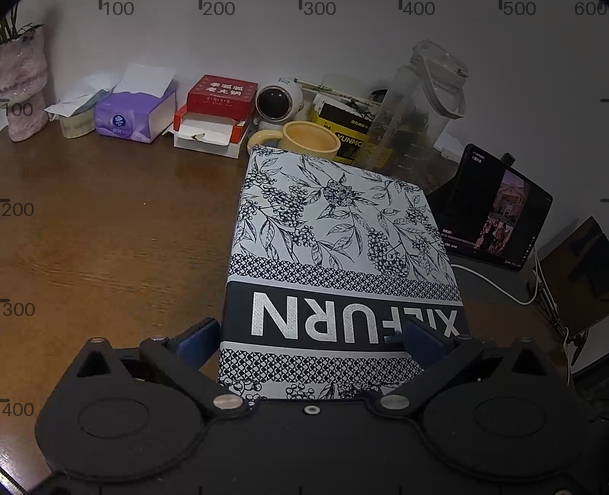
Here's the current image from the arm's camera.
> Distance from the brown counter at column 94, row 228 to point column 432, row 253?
approx. 370mm
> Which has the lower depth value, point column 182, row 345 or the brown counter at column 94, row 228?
point column 182, row 345
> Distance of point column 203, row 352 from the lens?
approx. 112mm
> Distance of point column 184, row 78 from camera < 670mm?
yes
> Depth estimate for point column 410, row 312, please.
approx. 148mm
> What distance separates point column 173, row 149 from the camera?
approx. 411mm
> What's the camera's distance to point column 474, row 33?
approx. 343mm
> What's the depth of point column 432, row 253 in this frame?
approx. 181mm
